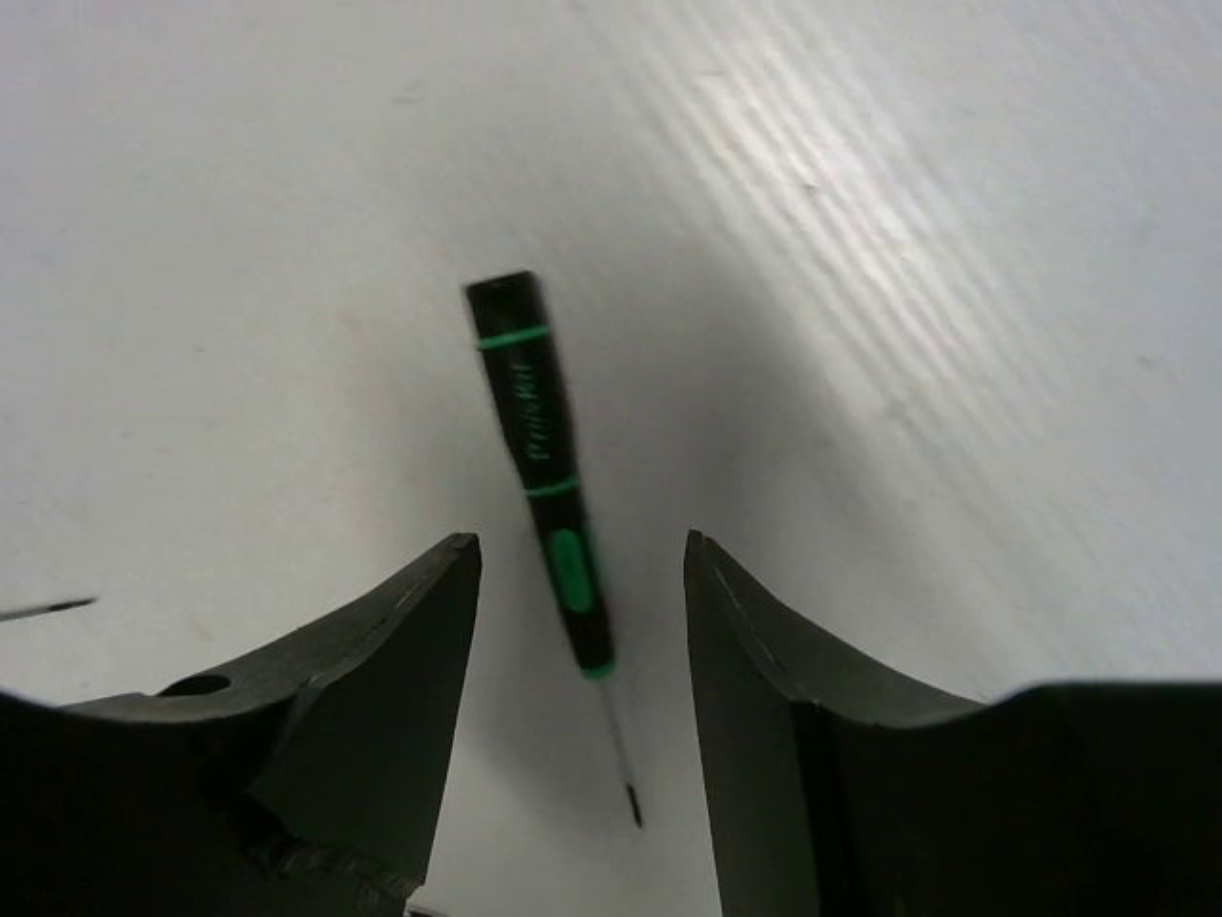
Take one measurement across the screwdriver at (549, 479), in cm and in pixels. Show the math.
Actual size: about 14.7 cm
Endpoints: (499, 278), (636, 825)
Apparent size = sqrt((636 - 499)^2 + (825 - 278)^2) = 564 px
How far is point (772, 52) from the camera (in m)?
0.153
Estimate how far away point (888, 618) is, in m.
0.177
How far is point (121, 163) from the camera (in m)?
0.182
